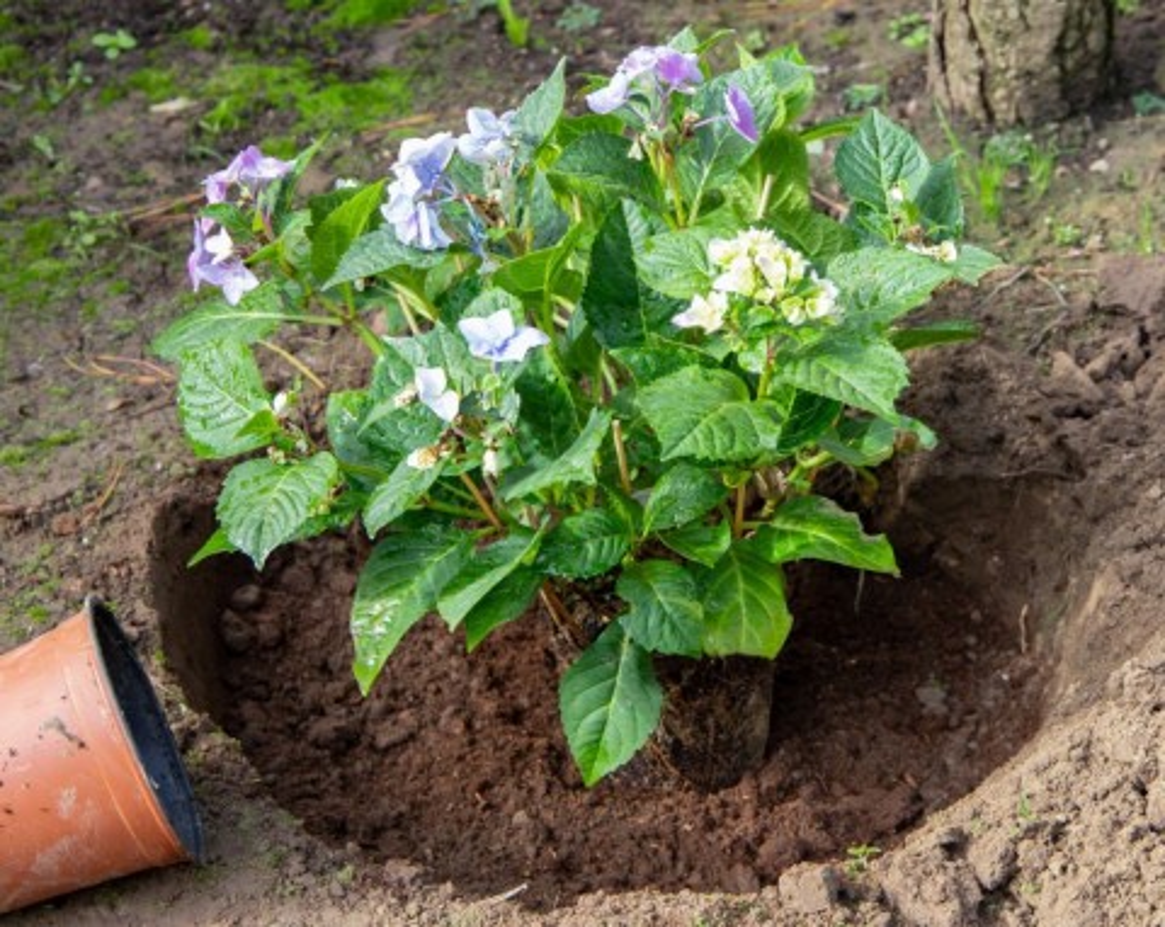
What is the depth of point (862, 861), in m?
2.668
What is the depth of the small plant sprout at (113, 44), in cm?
478.9
